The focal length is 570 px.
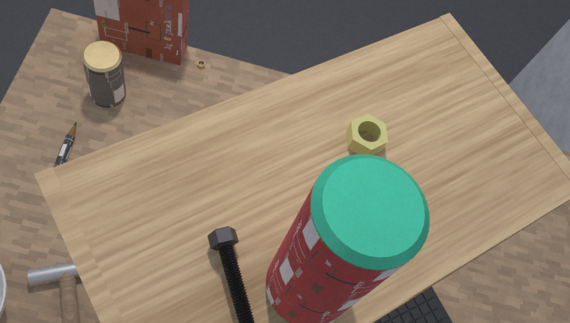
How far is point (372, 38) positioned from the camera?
2.200 m

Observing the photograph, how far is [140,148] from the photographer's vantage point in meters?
0.380

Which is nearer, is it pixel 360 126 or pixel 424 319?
pixel 360 126

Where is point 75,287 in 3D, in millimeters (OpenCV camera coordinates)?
(-329, 198, 894)

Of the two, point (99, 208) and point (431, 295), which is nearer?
point (99, 208)

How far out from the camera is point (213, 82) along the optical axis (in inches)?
44.62

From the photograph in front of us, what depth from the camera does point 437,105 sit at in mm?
442

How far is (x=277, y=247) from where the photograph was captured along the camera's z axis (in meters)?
0.366

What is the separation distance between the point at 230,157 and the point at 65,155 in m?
0.697

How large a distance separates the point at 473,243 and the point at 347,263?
0.192 metres

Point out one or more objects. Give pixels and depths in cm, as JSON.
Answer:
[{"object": "hammer", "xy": [66, 286], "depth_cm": 88.5}, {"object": "nut", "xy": [372, 128], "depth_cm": 41.3}, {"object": "bolt", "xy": [232, 270], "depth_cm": 34.3}, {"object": "can", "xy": [347, 239], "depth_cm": 23.1}]

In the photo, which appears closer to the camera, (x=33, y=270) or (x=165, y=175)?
(x=165, y=175)

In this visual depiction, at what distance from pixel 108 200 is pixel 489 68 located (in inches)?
12.45

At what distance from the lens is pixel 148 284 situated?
1.118ft

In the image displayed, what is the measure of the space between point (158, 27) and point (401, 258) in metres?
0.905

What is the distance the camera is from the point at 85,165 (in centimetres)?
36.7

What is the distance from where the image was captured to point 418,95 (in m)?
0.443

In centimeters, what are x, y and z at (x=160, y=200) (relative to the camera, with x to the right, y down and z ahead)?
(-8.0, 2.5, 36.6)
